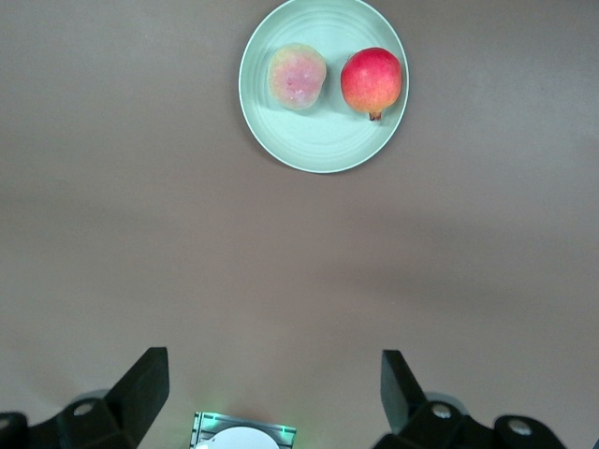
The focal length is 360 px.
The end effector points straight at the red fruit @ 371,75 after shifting 9.5cm to the right and 20.6cm up.
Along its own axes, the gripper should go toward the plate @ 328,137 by 5.1cm to the right and 14.3cm up.
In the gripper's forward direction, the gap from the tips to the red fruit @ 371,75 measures 28.6cm.
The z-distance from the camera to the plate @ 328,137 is 51.6cm.
